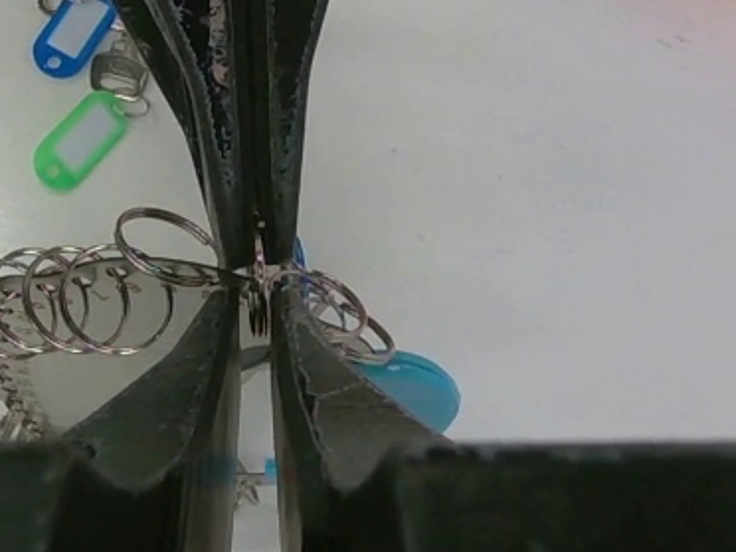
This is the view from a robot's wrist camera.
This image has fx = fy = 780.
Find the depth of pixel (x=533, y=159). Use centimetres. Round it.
40cm

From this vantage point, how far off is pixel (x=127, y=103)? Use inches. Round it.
12in

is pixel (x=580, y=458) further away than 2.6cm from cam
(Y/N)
Y

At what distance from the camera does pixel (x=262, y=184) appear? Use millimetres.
132mm

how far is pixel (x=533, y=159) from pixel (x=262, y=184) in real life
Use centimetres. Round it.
29cm

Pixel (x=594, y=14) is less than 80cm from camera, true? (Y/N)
Y

